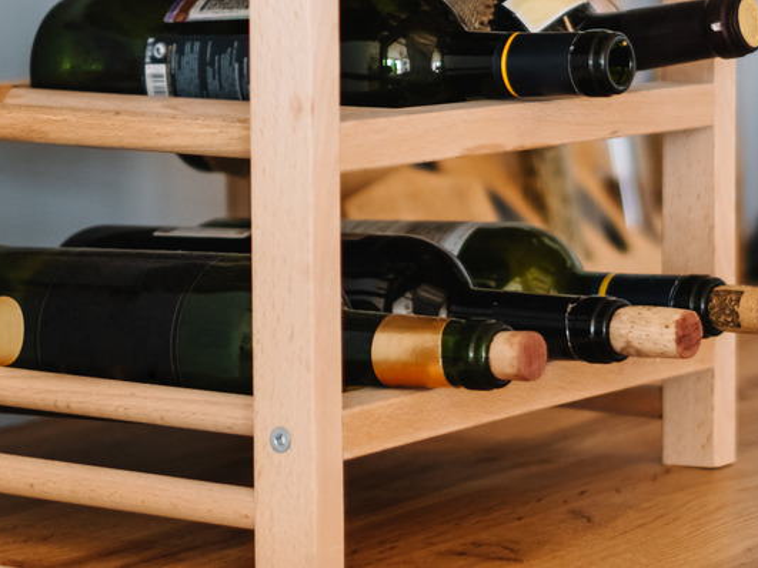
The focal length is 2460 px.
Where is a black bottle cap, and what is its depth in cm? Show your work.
Position in the image: (601, 63)
Opposite edges: (595, 30), (607, 96)
Size in pixels = √((607 − 595)² + (96 − 30)²) = 67 px
True size ≈ 2.9 cm
Distance from the camera = focal length × true size ÷ size in pixels = 2460 × 2.9 ÷ 67 = 106.5 cm
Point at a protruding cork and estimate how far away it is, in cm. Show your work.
Position in the image: (655, 331)
Opposite edges: (611, 328), (703, 334)
Size in pixels = √((703 − 611)² + (334 − 328)²) = 92 px
True size ≈ 3.9 cm
Distance from the camera = focal length × true size ÷ size in pixels = 2460 × 3.9 ÷ 92 = 104.3 cm
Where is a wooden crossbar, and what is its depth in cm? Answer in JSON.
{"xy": [43, 480], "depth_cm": 108.3}
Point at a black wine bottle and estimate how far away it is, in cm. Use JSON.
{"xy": [174, 323], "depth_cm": 108.9}
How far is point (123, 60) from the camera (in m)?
1.195
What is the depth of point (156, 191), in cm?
146.1
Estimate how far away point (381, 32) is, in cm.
110.5
